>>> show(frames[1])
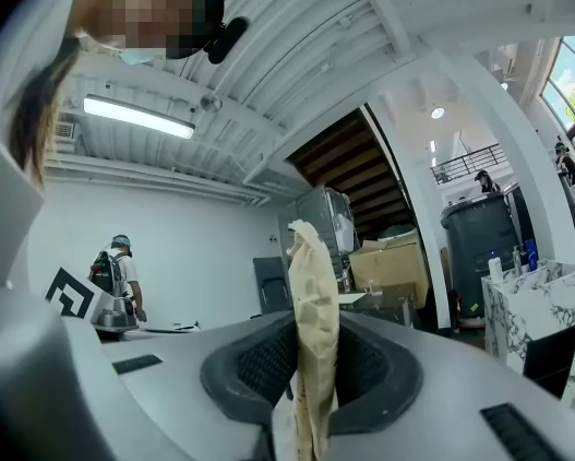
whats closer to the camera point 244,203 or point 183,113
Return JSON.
{"result": "point 183,113"}
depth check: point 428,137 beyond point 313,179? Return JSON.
{"result": true}
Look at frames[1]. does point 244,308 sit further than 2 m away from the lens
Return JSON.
{"result": true}
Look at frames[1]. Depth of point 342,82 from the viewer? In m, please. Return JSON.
{"result_m": 1.34}
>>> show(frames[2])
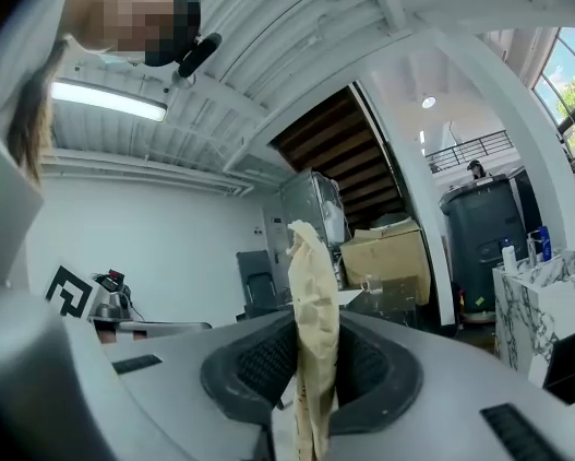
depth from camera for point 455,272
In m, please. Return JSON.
{"result_m": 0.91}
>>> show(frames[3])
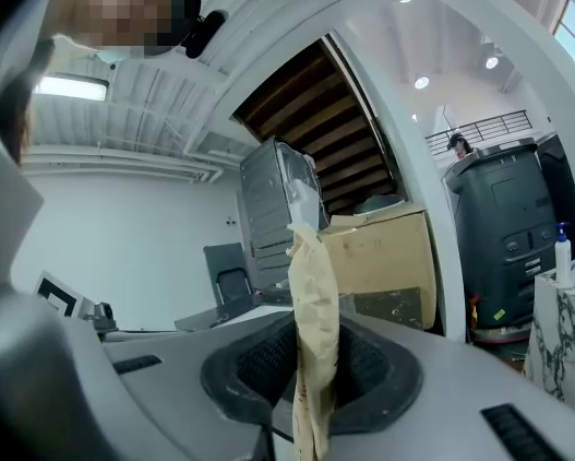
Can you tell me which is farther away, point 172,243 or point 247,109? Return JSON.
{"result": "point 172,243"}
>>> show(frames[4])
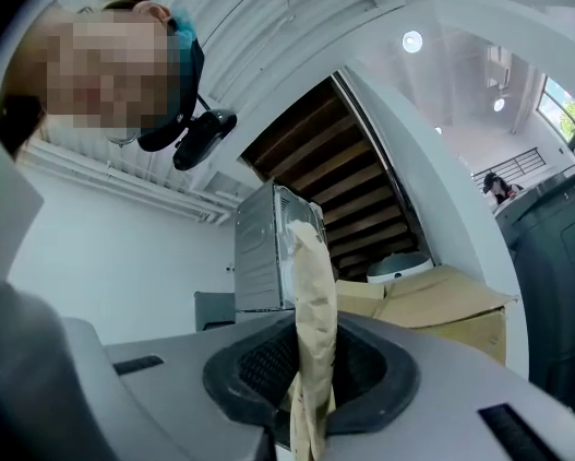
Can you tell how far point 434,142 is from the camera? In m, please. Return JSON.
{"result_m": 0.39}
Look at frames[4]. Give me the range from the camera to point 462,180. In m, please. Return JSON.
{"result_m": 0.32}
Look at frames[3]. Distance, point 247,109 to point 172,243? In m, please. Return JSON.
{"result_m": 2.01}
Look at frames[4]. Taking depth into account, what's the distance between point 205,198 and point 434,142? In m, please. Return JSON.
{"result_m": 2.55}
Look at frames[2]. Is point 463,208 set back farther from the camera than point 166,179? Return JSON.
{"result": false}
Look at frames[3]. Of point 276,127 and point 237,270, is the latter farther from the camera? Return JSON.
{"result": true}
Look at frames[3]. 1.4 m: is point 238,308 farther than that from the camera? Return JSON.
{"result": false}
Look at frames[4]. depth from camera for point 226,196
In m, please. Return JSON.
{"result_m": 2.21}
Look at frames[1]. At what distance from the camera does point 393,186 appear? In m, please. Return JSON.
{"result_m": 2.21}
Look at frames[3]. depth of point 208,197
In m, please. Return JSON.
{"result_m": 2.74}
